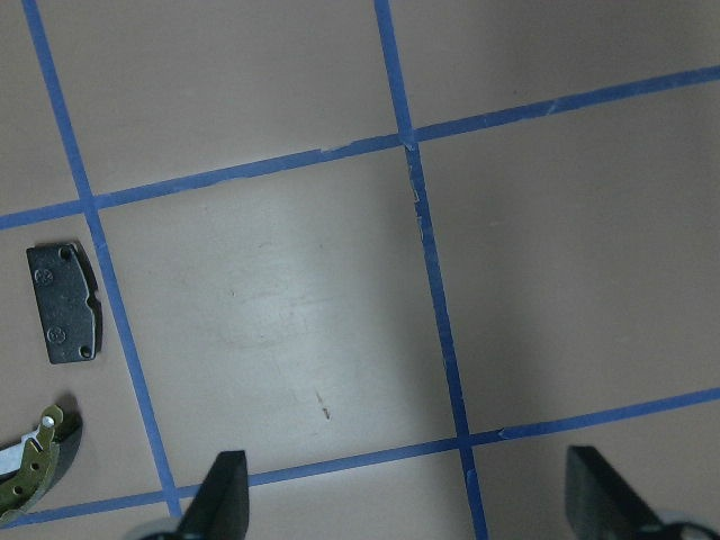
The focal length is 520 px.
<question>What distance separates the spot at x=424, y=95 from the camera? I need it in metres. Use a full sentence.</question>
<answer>From the viewpoint of this photo, the spot at x=424, y=95 is 0.370 m away.</answer>
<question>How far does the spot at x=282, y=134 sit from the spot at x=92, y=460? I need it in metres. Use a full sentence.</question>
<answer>The segment joining the spot at x=92, y=460 and the spot at x=282, y=134 has a length of 0.302 m.</answer>
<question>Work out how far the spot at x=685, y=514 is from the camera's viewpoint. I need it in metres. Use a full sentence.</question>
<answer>Relative to the camera, the spot at x=685, y=514 sits at a depth of 0.421 m.</answer>
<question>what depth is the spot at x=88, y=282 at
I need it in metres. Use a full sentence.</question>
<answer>From the viewpoint of this photo, the spot at x=88, y=282 is 0.390 m away.</answer>
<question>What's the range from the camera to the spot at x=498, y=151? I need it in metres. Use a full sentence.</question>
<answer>The camera is separated from the spot at x=498, y=151 by 0.375 m.</answer>
